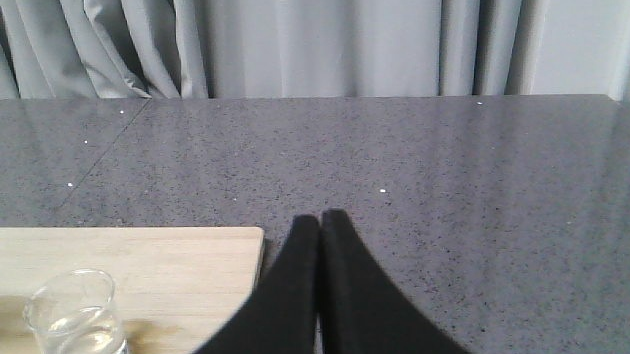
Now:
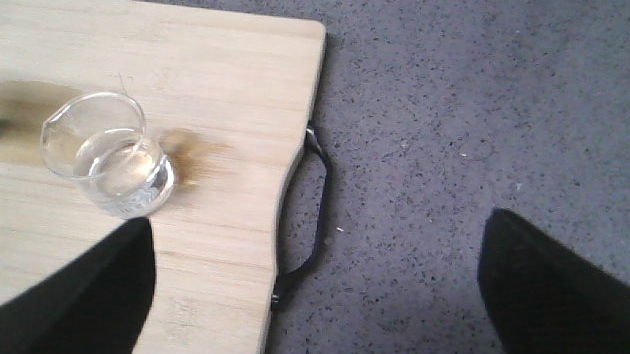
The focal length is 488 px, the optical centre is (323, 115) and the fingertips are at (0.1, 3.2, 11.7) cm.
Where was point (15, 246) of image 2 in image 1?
out of view
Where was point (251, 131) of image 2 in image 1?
[199, 313]
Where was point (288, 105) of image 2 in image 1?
[232, 290]
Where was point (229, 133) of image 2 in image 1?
[180, 317]
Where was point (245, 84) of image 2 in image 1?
[195, 278]
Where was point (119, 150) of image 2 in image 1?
[86, 329]
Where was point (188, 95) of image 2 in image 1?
[145, 292]
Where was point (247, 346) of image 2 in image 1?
out of view
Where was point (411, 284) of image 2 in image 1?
out of view
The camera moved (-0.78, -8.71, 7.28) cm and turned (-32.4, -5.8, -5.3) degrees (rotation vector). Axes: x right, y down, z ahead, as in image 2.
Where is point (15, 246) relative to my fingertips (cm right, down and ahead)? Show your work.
Same point in image 1: out of view, so can't triangulate
Depth by eye ≈ 26.8 cm
Right of the camera ≈ -16.7 cm
Down from the camera ≈ 7.1 cm
From the fingertips = (right, down, depth) - fingertips = (-16.7, 7.1, 26.8) - (0.1, 3.2, 11.7) = (-16.8, 3.9, 15.1) cm
Between the fingers? no
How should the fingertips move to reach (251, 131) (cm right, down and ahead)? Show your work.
Same point in image 1: (199, 313)
Lens distortion: small
With the camera's turn undone = (199, 313) rotated by (32.4, 5.8, 5.3) degrees = (253, 16)
Parallax in y = 16 - 131 = -115 px
Pixels from centre = 16 - 115 = -99 px
Depth = (focal length × move down - pixels from centre × move ahead) / parallax = (488 × (-8.71) - (-99) × 7.28) / (-115) = (-4250.48 - (-720.72)) / (-115) = -3529.76 / (-115) = 30.7 cm
Right of the camera = (x - centre x) × depth / focal length = (251 - 323) × 30.7 / 488 = -4.5 cm
Down from the camera = (y - centre y) × depth / focal length = (131 - 115) × 30.7 / 488 = 1.0 cm
From the fingertips = (right, down, depth) - fingertips = (-4.5, 1.0, 30.7) - (0.1, 3.2, 11.7) = (-4.6, -2.2, 19.0) cm
Between the fingers? no
